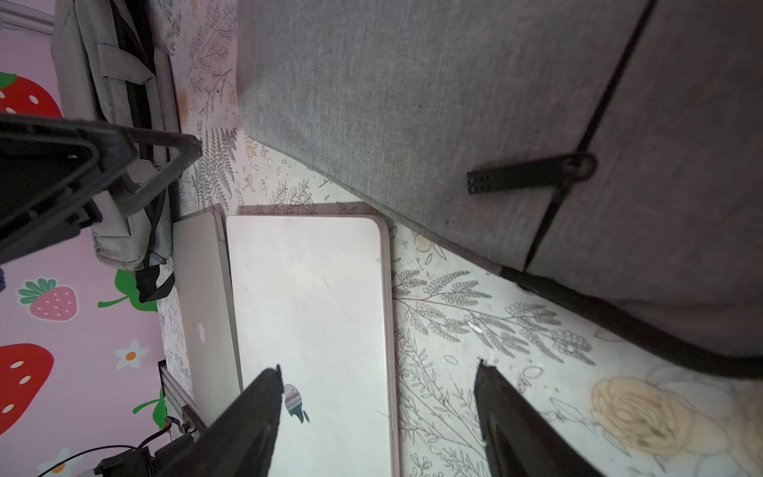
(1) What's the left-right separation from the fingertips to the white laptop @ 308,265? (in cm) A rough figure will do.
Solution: 5 centimeters to the left
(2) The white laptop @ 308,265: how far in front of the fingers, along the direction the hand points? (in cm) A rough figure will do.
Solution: approx. 11 centimeters
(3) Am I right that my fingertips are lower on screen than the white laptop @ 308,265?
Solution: yes
